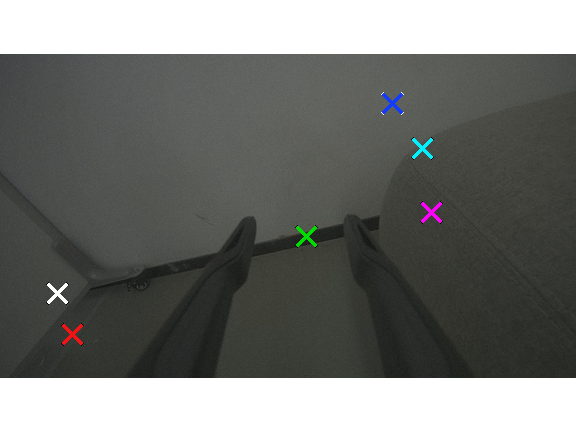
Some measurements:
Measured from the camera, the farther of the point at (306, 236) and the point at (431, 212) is the point at (306, 236).
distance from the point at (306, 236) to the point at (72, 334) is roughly 789 mm
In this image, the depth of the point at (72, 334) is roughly 662 mm.
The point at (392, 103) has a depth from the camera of 441 mm.
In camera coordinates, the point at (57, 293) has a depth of 635 mm.
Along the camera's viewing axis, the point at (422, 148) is 251 mm out.
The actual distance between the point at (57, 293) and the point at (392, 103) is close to 1018 mm.
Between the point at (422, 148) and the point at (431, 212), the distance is 98 mm.
